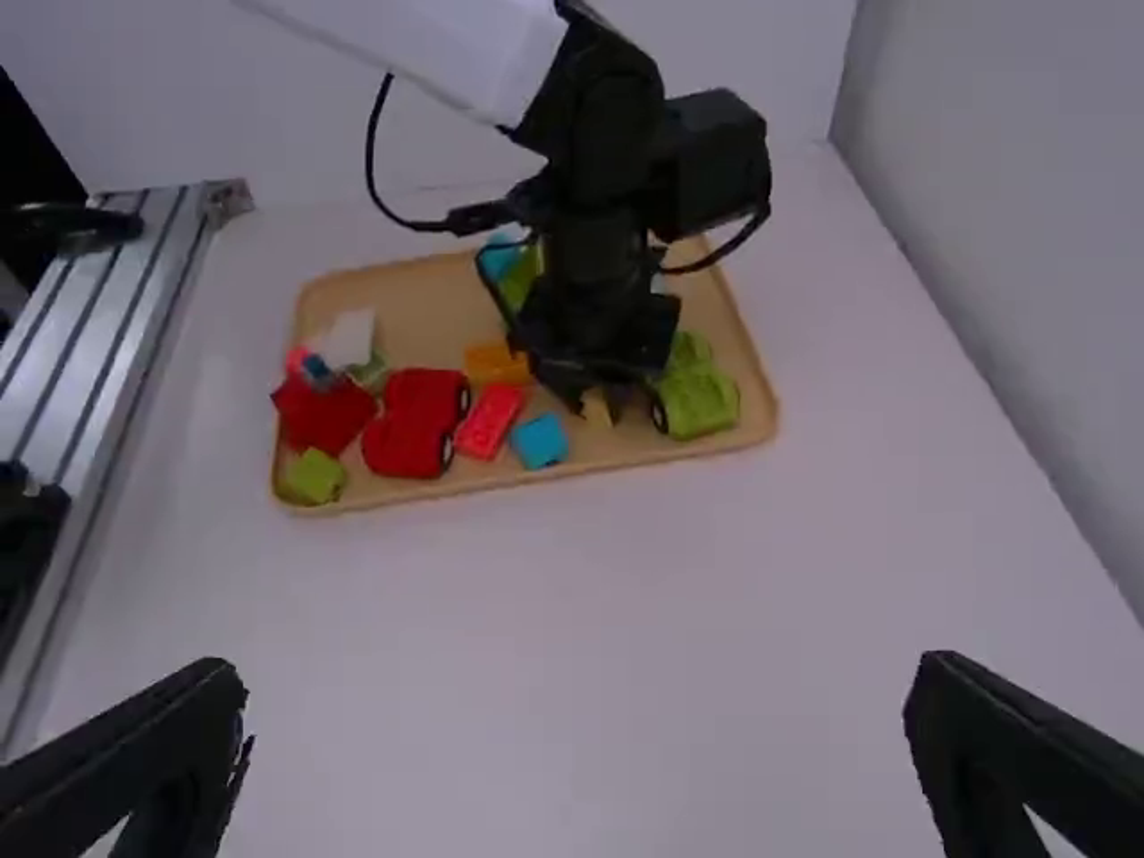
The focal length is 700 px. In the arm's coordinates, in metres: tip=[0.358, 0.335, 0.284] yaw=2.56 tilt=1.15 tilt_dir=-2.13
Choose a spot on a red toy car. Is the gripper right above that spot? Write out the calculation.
Red toy car: at (417, 424)
Where the gripper would land: below the image
Error right in the image: about -0.131 m
Error up in the image: about 0.301 m
Image right, in the arm's axes = (cos(yaw), sin(yaw)) = (cos(2.56), sin(2.56)) = (-0.836, 0.549)
Image up, in the arm's axes = (-sin(yaw), cos(yaw)) = (-0.549, -0.836)
Move = error right * image right + error up * image up = -0.131 * (-0.836, 0.549) + 0.301 * (-0.549, -0.836) = (-0.056, -0.324) m
New position = tip + move = (0.358, 0.335) + (-0.056, -0.324) = (0.302, 0.011) m
Length of the move = sqrt((-0.056)^2 + (-0.324)^2) = 0.329 m
Lined up (within 0.02 m)? 0.329 >= 0.02, so no
